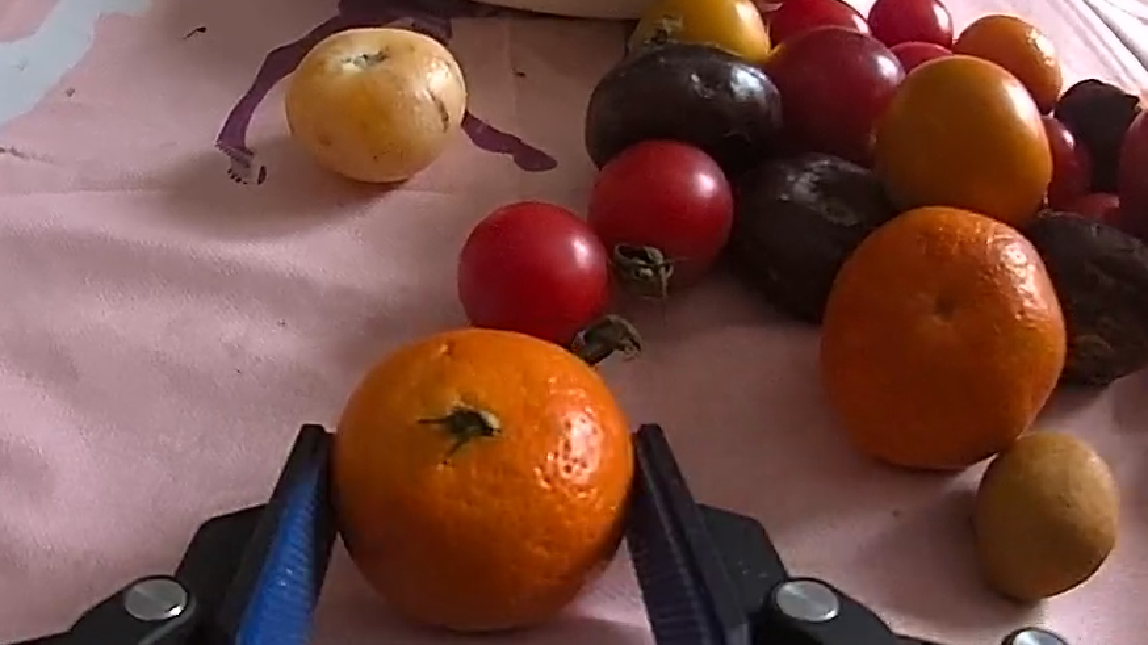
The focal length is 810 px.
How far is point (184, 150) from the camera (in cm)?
22.0
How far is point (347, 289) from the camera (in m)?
0.177
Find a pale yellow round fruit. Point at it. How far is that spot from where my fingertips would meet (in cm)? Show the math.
Where the fingertips would meet: at (477, 460), depth ≈ 13.1 cm
Pale yellow round fruit: at (376, 104), depth ≈ 18.5 cm
Ahead = object depth - fingertip depth = 18.5 - 13.1 = 5.4 cm
Right of the fingertips ≈ -2.3 cm
Down from the fingertips ≈ -6.8 cm
Distance = √(ahead² + right² + down²) = √(5.4² + (-2.3)² + (-6.8)²) = 9.0 cm
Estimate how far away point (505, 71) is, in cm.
23.5
